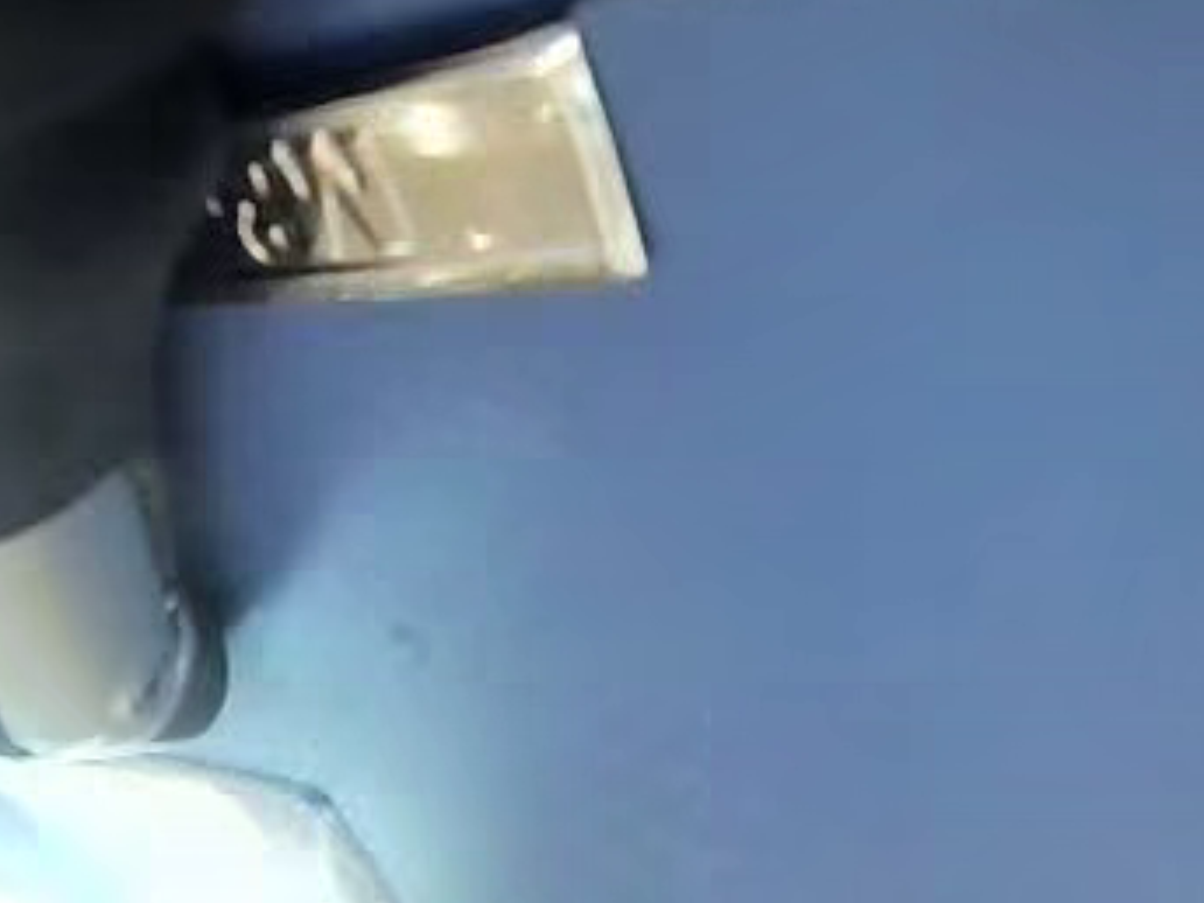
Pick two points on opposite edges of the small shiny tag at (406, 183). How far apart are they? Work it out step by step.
Actual span ≈ 1.3 cm
Edge pixels: (399, 82), (414, 295)
Apparent span = sqrt((414 - 399)^2 + (295 - 82)^2) = 214 px
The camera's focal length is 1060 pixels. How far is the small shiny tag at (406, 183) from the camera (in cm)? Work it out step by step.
Depth = focal length * actual span / apparent span = 1060 * 1.3 / 214 = 6.4 cm
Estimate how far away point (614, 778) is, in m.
0.09
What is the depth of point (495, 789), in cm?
10.0
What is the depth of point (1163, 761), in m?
0.06
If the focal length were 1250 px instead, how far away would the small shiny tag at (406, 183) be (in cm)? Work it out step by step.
Depth = focal length * actual span / apparent span = 1250 * 1.3 / 214 = 7.6 cm
